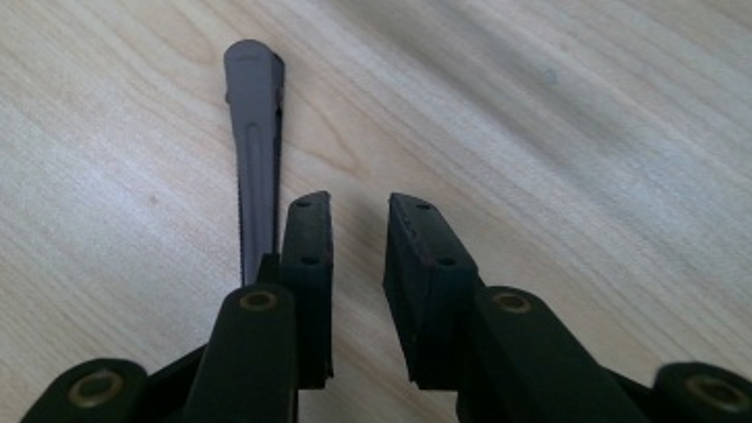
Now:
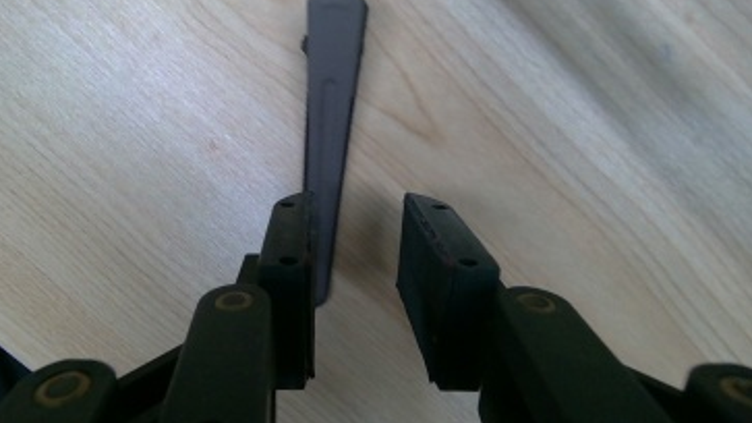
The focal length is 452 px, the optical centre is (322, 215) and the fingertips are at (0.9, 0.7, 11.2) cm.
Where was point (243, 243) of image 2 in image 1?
[188, 293]
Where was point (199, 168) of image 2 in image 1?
[141, 222]
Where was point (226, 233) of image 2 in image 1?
[170, 284]
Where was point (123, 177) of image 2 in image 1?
[69, 238]
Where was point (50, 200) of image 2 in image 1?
out of view
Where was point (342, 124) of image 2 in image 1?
[268, 164]
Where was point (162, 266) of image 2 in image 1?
[106, 326]
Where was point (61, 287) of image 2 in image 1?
[3, 360]
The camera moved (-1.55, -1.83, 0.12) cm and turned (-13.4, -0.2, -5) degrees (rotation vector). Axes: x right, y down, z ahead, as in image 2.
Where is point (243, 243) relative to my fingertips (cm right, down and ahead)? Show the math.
Same point in image 1: (188, 293)
Lens distortion: small
Without the rotation = (188, 293) rotated by (13.4, 0.2, 5) degrees = (189, 175)
Shift in y = 175 - 243 = -68 px
Pixels from centre = 175 - 215 = -40 px
Depth = (focal length × move down - pixels from centre × move ahead) / shift = (452 × (-1.83) - (-40) × 0.12) / (-68) = (-827.16 - (-4.8)) / (-68) = -822.36 / (-68) = 12.1 cm
Right of the camera = (x - centre x) × depth / focal length = (243 - 322) × 12.1 / 452 = -2.1 cm
Down from the camera = (y - centre y) × depth / focal length = (243 - 215) × 12.1 / 452 = 0.7 cm
Offset = (right, down, depth) - fingertips = (-2.1, 0.7, 12.1) - (0.9, 0.7, 11.2) = (-3.0, 0.0, 0.9) cm
Between the fingers? maybe
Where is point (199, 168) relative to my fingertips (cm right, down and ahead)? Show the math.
Same point in image 1: (141, 222)
Lens distortion: small
Without the rotation = (141, 222) rotated by (13.4, 0.2, 5) degrees = (143, 98)
Shift in y = 98 - 168 = -70 px
Pixels from centre = 98 - 215 = -117 px
Depth = (focal length × move down - pixels from centre × move ahead) / shift = (452 × (-1.83) - (-117) × 0.12) / (-70) = (-827.16 - (-14.04)) / (-70) = -813.12 / (-70) = 11.6 cm
Right of the camera = (x - centre x) × depth / focal length = (199 - 322) × 11.6 / 452 = -3.2 cm
Down from the camera = (y - centre y) × depth / focal length = (168 - 215) × 11.6 / 452 = -1.2 cm
Offset = (right, down, depth) - fingertips = (-3.2, -1.2, 11.6) - (0.9, 0.7, 11.2) = (-4.1, -1.9, 0.4) cm
Between the fingers? maybe
